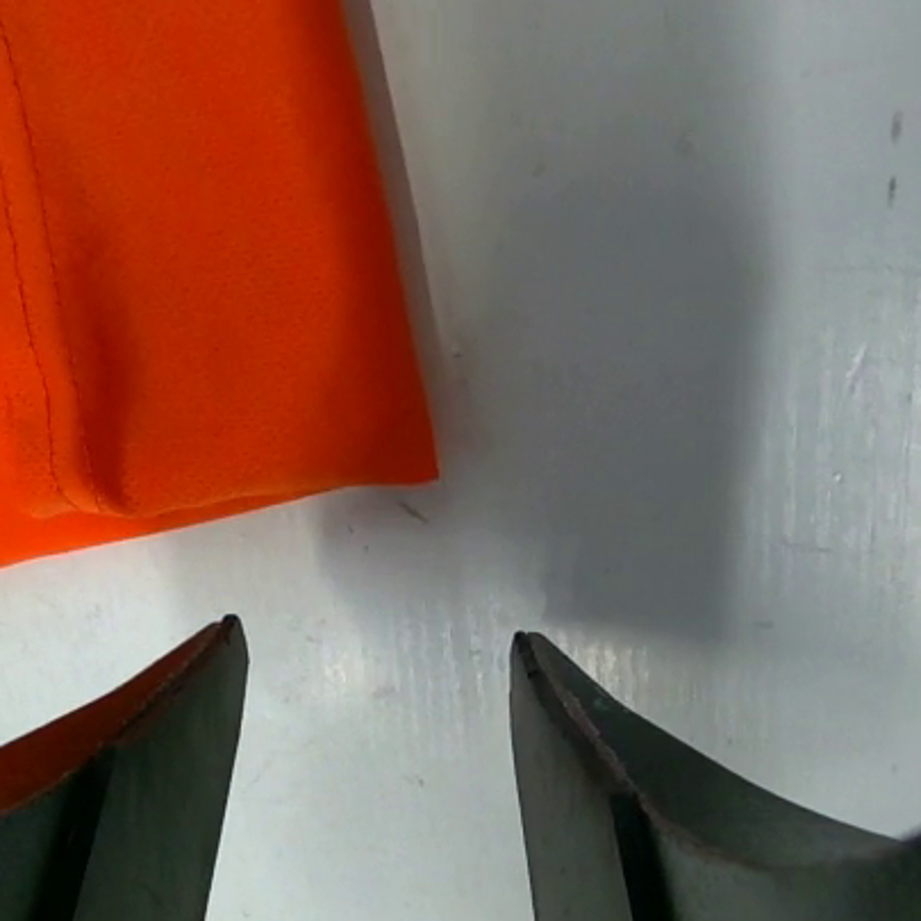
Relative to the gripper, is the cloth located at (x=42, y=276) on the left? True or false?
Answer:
true
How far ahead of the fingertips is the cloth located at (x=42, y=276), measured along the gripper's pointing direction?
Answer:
5.1 centimetres
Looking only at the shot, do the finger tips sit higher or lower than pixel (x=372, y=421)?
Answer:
lower
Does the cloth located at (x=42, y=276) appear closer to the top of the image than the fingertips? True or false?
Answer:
true
